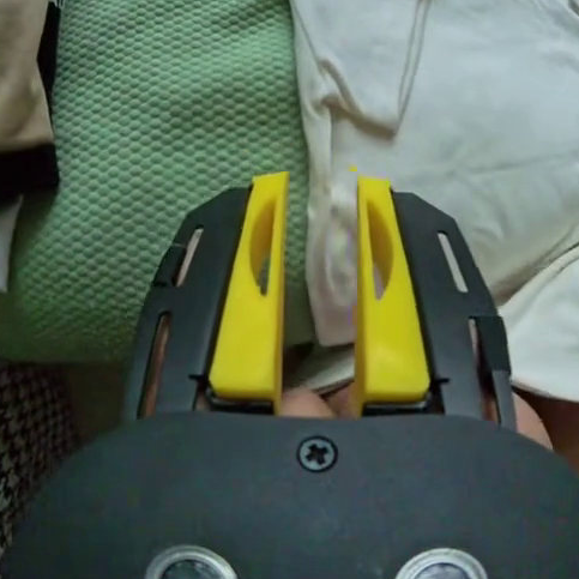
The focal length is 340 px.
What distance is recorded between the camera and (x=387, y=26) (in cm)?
21.5

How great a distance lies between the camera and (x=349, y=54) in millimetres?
213

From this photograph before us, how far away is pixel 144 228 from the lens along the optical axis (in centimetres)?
21.4

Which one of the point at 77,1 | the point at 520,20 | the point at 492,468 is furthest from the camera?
the point at 520,20

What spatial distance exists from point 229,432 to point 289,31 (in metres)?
0.27

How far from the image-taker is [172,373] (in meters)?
0.07

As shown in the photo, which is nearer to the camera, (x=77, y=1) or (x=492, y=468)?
(x=492, y=468)

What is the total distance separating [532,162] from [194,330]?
299mm

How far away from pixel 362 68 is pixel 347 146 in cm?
6.8

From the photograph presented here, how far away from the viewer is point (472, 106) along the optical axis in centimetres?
22.4

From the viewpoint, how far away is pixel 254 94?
0.687ft

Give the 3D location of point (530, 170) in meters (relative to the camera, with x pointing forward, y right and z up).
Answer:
(0.228, 0.208, 0.092)

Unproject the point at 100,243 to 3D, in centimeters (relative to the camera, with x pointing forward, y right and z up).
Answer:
(21.0, -13.0, 2.5)

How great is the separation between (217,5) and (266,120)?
0.11 m

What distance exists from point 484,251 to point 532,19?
28.7 centimetres

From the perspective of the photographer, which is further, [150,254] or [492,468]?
[150,254]

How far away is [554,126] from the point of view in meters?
0.23

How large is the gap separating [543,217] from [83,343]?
0.39m

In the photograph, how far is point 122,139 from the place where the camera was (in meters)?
0.20

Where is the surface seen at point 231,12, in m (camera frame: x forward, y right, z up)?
(0.200, -0.052, 0.210)

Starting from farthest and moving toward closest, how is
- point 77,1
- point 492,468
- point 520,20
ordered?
point 520,20, point 77,1, point 492,468

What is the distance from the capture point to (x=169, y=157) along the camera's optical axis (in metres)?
0.21

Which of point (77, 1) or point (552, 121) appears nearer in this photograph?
point (77, 1)
